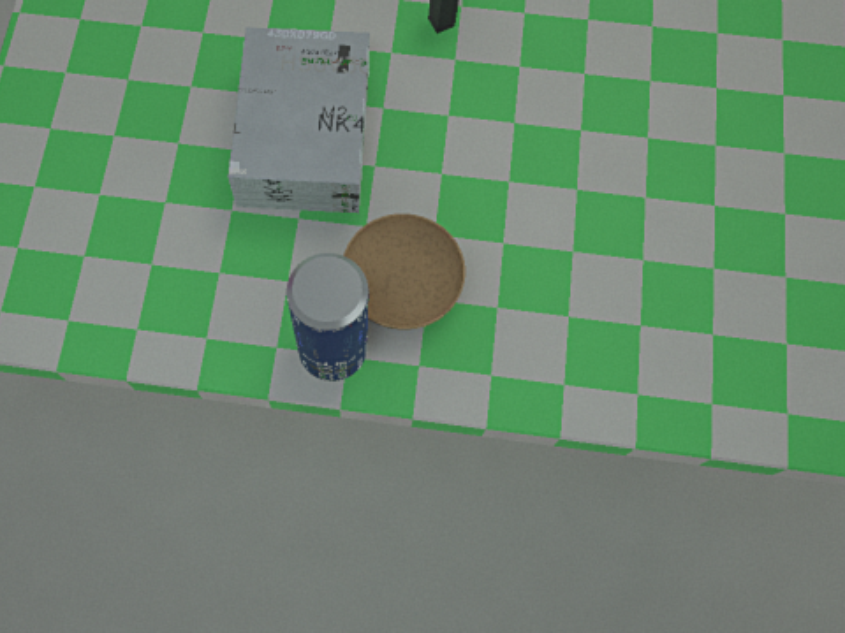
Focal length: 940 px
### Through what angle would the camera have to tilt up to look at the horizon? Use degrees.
71

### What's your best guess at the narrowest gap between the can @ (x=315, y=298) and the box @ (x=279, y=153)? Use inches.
4

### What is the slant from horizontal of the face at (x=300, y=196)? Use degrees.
90

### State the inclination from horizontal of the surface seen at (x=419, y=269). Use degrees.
0

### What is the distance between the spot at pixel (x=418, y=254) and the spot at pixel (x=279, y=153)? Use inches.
5

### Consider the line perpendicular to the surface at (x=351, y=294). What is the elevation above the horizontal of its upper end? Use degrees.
89

